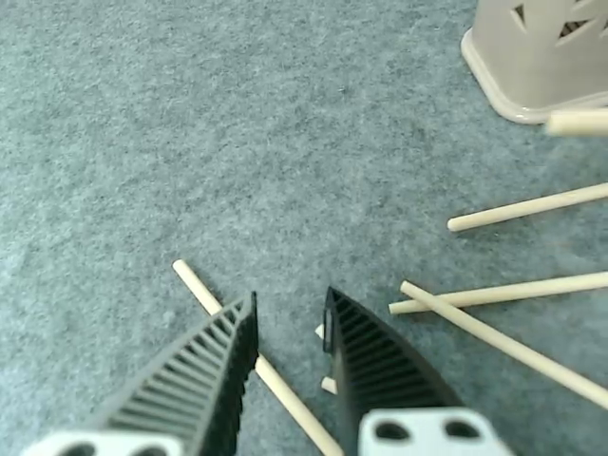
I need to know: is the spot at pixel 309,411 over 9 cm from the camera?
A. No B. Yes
B
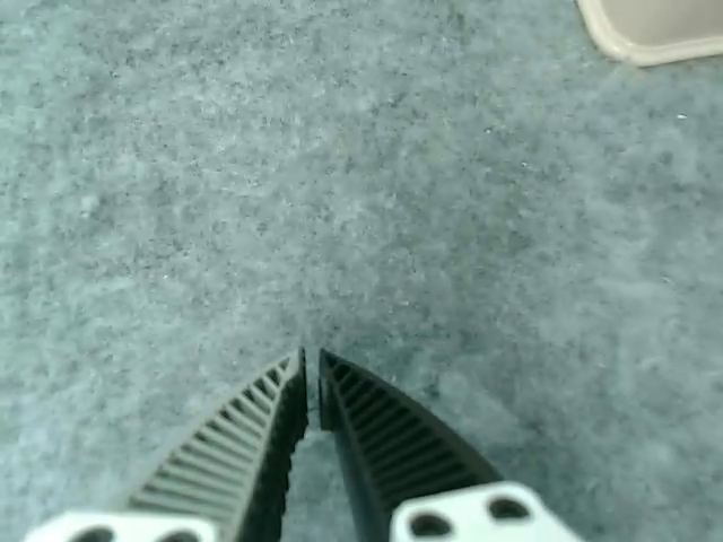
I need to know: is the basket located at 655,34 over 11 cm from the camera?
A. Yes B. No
A
